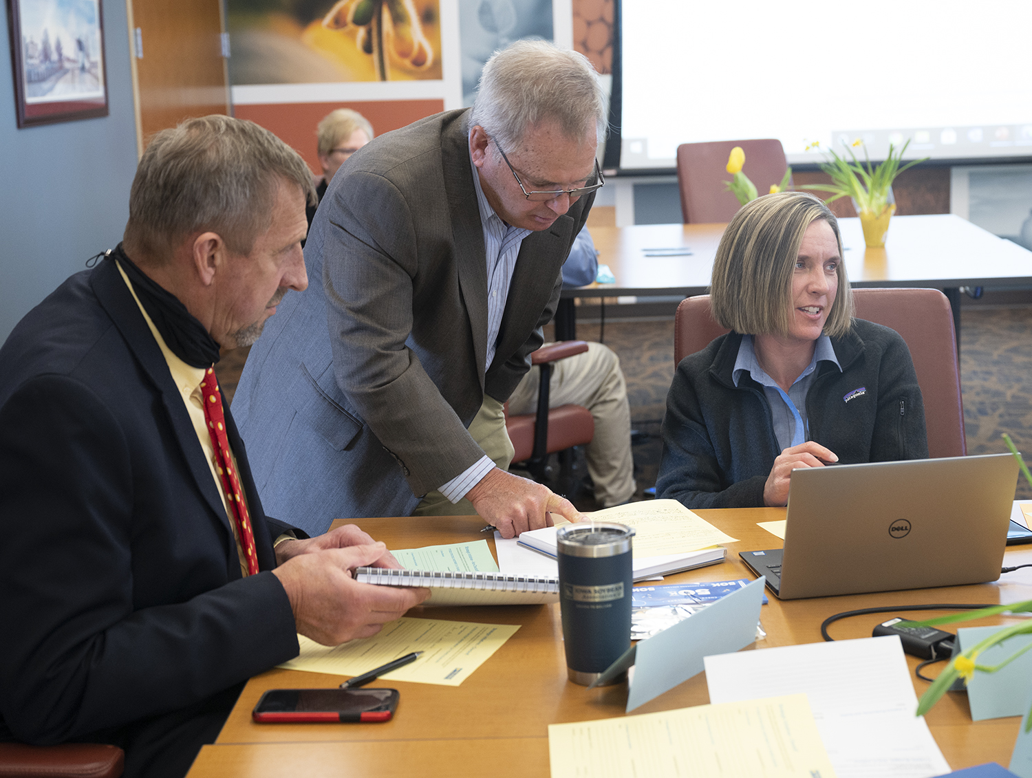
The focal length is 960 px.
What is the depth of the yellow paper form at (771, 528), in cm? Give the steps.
Endpoints: (756, 524), (784, 537)
True span ~ 4.7 cm
Span in pixels = sqrt((784 - 756)**2 + (537 - 524)**2) = 31 px
Distance = focal length * true span / span in pixels = 960 * 4.7 / 31 = 145.5 cm
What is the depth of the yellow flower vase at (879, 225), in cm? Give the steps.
Endpoints: (895, 204), (867, 246)
True span ~ 18.4 cm
Span in pixels = sqrt((895 - 867)**2 + (246 - 204)**2) = 50 px
Distance = focal length * true span / span in pixels = 960 * 18.4 / 50 = 353.3 cm
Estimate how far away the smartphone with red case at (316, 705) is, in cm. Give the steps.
Endpoints: (255, 705), (397, 705)
True span ~ 14.2 cm
Span in pixels = 397 - 255 = 142 px
Distance = focal length * true span / span in pixels = 960 * 14.2 / 142 = 96.0 cm
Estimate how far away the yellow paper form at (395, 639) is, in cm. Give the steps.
Endpoints: (280, 666), (518, 626)
True span ~ 27.4 cm
Span in pixels = sqrt((518 - 280)**2 + (666 - 626)**2) = 241 px
Distance = focal length * true span / span in pixels = 960 * 27.4 / 241 = 109.1 cm
